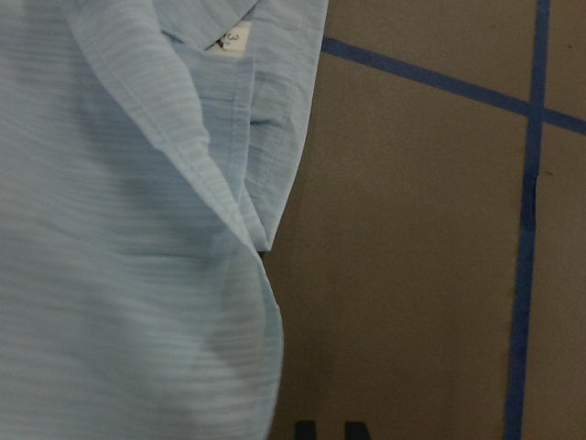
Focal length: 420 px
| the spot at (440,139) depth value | 9 inches |
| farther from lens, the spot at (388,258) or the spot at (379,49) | the spot at (379,49) |
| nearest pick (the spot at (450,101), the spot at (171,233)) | the spot at (171,233) |
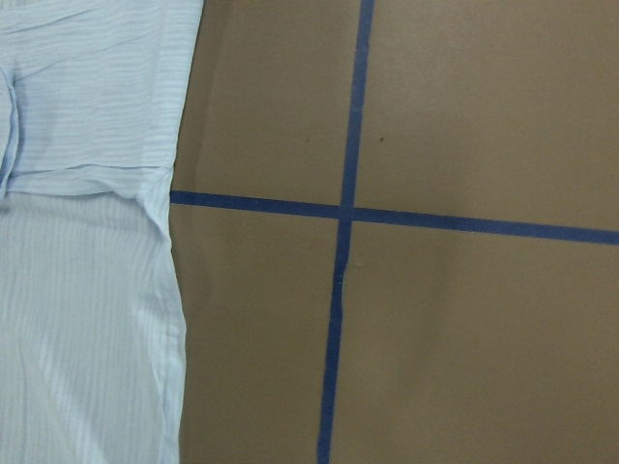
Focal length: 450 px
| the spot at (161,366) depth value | 13 inches |
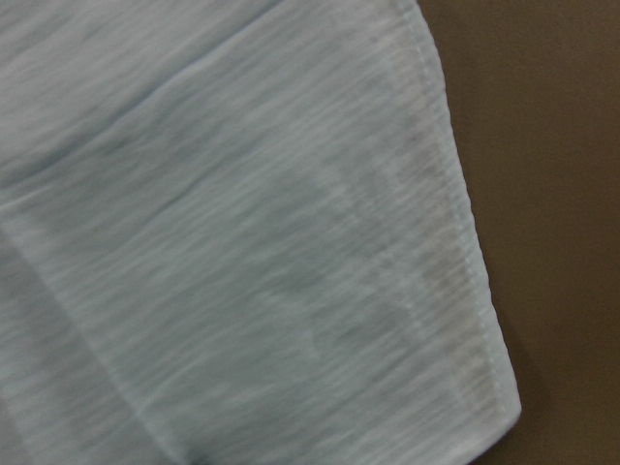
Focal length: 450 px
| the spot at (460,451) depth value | 6 inches |
